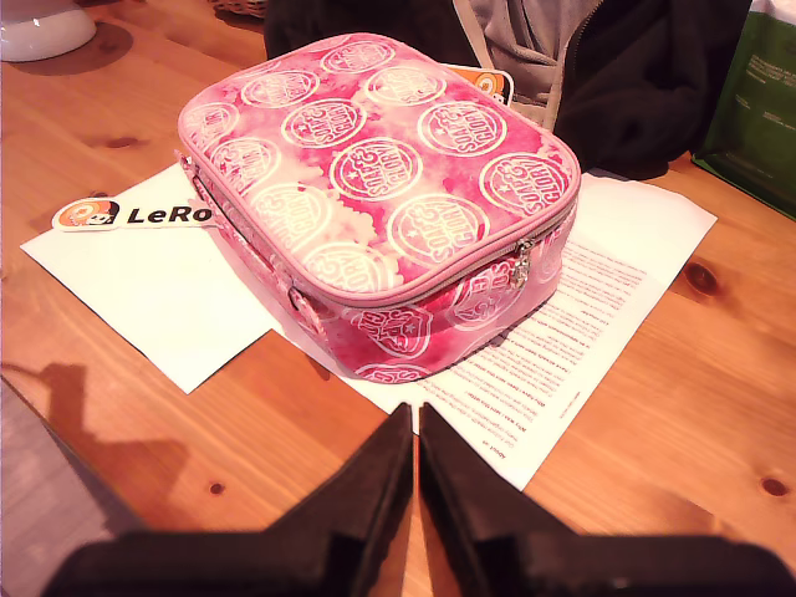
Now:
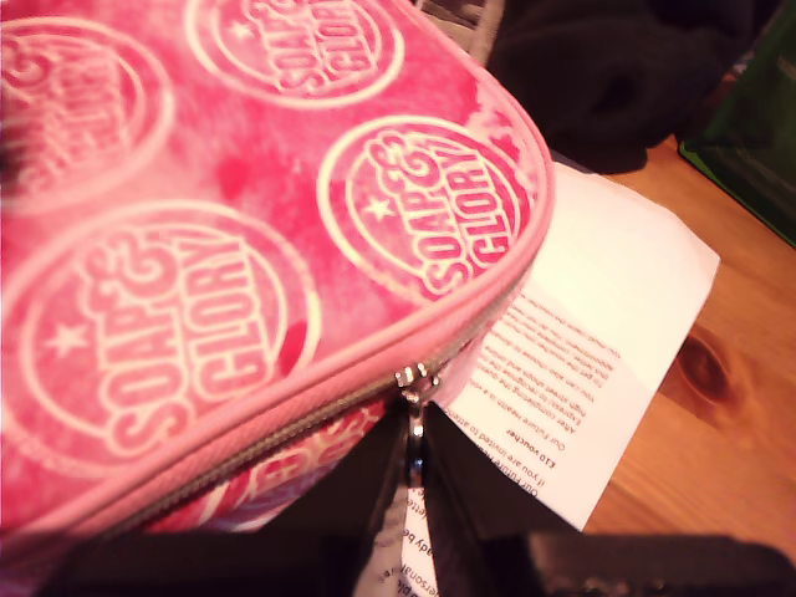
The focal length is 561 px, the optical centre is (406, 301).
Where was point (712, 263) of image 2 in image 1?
[710, 221]
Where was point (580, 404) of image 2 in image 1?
[622, 297]
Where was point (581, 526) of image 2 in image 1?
[621, 351]
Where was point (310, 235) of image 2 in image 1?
[480, 200]
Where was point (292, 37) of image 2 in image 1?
[460, 131]
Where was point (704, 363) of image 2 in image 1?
[703, 276]
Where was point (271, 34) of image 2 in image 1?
[451, 131]
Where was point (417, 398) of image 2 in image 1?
[528, 255]
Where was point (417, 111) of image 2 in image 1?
[515, 151]
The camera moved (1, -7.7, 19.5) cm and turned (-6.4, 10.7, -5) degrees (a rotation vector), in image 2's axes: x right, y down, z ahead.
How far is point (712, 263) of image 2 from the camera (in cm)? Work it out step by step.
In image 1: (710, 221)
Lens distortion: small
Without the rotation = (710, 221) rotated by (6.4, -10.7, 5) degrees = (598, 186)
Shift in x = 598 - 712 = -114 px
Pixels from centre = 598 - 406 = 192 px
Depth = (focal length * move right - pixels from centre * move ahead) / shift = (561 * 1 - 192 * 19.5) / (-114) = (561 - 3744) / (-114) = -3183 / (-114) = 27.9 cm
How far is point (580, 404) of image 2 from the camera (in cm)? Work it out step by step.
In image 1: (622, 297)
Lens distortion: small
Without the rotation = (622, 297) rotated by (6.4, -10.7, 5) degrees = (512, 249)
Shift in y = 249 - 404 = -155 px
Pixels from centre = 249 - 301 = -52 px
Depth = (focal length * move down - pixels from centre * move ahead) / shift = (561 * (-7.7) - (-52) * 19.5) / (-155) = (-4319.7 - (-1014)) / (-155) = -3305.7 / (-155) = 21.3 cm
